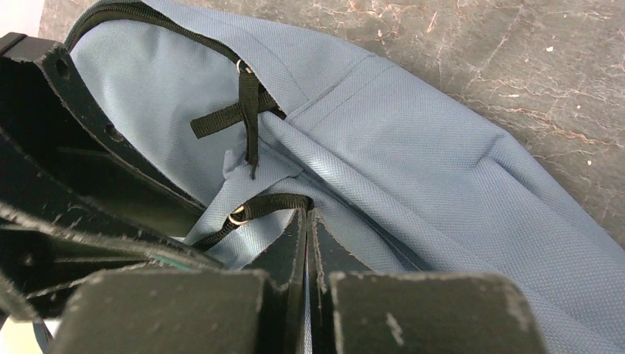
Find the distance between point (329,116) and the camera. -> 16.5 cm.
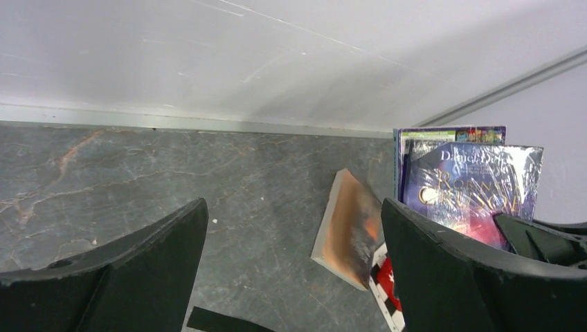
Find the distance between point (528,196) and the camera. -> 35.6 cm.
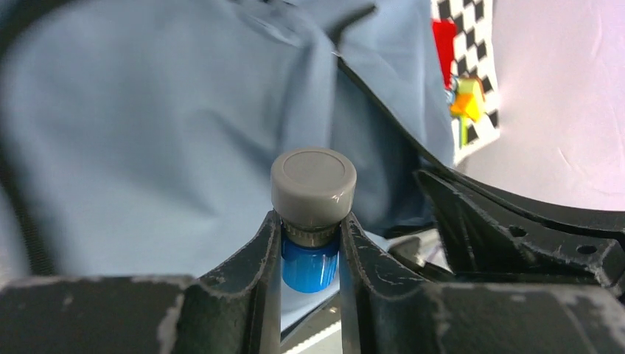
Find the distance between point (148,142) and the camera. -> 18.0 cm.
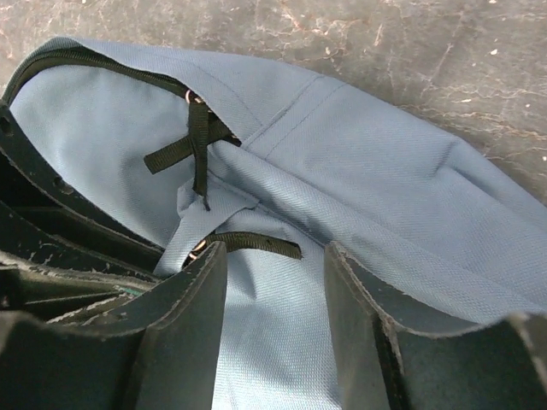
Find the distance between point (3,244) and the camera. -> 12.4 cm.
